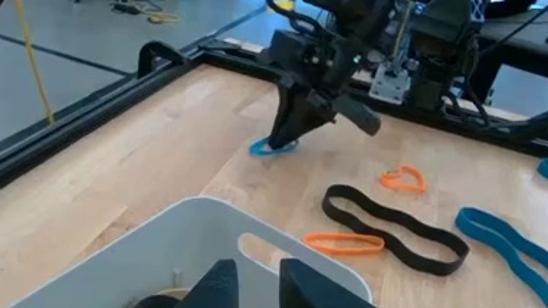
1. Compare the spot at <416, 111> with the spot at <7, 225>: which one is closer to the camera?
Going with the spot at <7, 225>.
2. Need depth of the spot at <246, 150> from the camera. Measure in centimetres.
Approximately 55.7cm.
3. depth from camera for the spot at <92, 259>
Measure in centimetres.
It's 24.8cm away.
4. What's the camera depth reading for the spot at <518, 79>? Measure in centimetres.
Approximately 122.1cm.
5. What depth does the camera see the spot at <135, 258> at? Measure in centimetres.
The depth is 28.2cm.
6. How far is the spot at <92, 259> located from the spot at <135, 258>? Measure in centimetres.
Roughly 3.8cm in a straight line.
7. Estimate how far from the lens the spot at <110, 36> is. Measure in centimetres.
Somewhere near 342.7cm.
